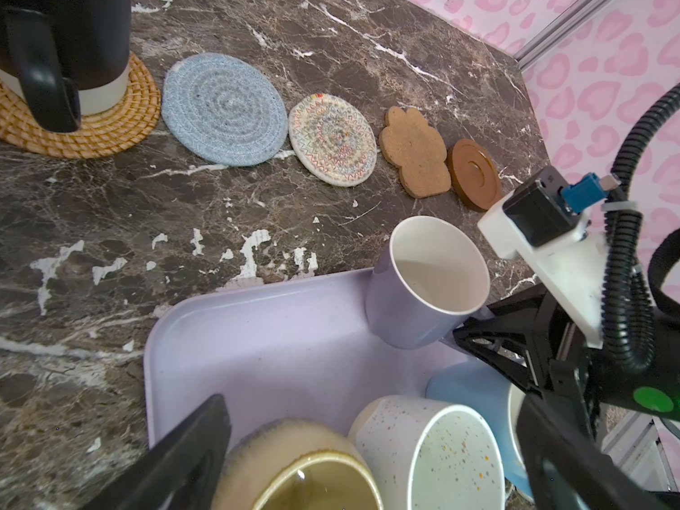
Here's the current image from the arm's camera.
Input: Question for the scene: gripper goes 10 cm ahead in its facing direction — is the lavender mug at pixel [428, 289] still beyond it? Reply YES or NO.
Output: YES
Input: Relative to the TCP, is the lavender mug at pixel [428, 289] off to the right? Reply YES or NO.
Output: YES
Input: Still short of the black mug at pixel [46, 21] after the jaws advance 30 cm straight ahead? Reply YES or NO.
Output: NO
Input: What move in the gripper's own frame would carry the fingertips to the orange-tan woven round at pixel [115, 129]? Use a full sentence.
Output: In the tool frame, the orange-tan woven round at pixel [115, 129] is offset from the fingertips by 18.6 cm to the left, 5.5 cm up and 17.6 cm forward.
Input: Looking at the image, how far left or right of the fingertips is the grey-blue round at pixel [224, 108]? Use a full sentence.
Output: The sideways correction needed to align the end effector with the grey-blue round at pixel [224, 108] is 12.8 cm to the left.
Input: What's the camera's distance to the grey-blue round at pixel [224, 108]? Use a full sentence.
Output: From where the picture was taken, the grey-blue round at pixel [224, 108] is about 27.3 cm away.
Input: Left or right: where is the black mug at pixel [46, 21] relative to the jaws? Use a full sentence.
Output: From the hand's current position, the black mug at pixel [46, 21] is to the left.
